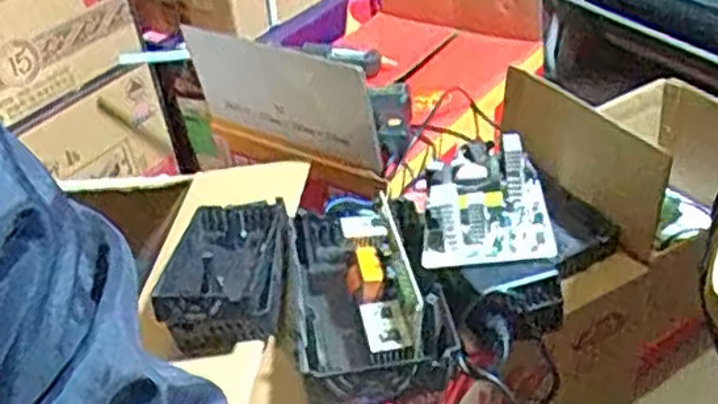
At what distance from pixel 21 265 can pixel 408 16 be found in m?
0.975

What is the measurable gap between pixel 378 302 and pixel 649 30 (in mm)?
692

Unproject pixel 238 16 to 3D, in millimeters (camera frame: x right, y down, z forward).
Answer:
(-154, -236, 1058)

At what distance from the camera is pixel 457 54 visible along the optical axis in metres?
1.146

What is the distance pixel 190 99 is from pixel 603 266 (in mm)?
629

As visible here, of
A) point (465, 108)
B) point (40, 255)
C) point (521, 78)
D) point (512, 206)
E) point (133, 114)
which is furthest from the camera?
point (133, 114)

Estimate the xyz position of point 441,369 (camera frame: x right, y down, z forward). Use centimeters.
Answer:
(6.4, 12.9, 63.9)

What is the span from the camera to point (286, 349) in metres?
0.691

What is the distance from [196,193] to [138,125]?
297 mm

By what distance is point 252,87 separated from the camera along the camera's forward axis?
957 millimetres

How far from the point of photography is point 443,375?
25.36 inches

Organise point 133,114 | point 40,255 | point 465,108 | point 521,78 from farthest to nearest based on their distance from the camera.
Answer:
point 133,114, point 465,108, point 521,78, point 40,255

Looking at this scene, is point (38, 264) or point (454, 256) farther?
point (454, 256)

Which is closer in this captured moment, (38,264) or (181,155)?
(38,264)

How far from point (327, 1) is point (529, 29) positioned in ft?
0.936

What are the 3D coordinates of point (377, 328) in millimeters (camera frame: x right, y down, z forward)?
(15, 102, 668)

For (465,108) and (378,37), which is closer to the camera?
(465,108)

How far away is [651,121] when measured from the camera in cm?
116.2

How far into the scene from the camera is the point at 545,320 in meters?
0.670

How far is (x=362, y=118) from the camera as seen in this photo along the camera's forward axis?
882mm

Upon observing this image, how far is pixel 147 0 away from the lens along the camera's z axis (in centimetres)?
112.0

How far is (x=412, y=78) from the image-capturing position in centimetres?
122.2

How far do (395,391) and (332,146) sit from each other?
34.3cm
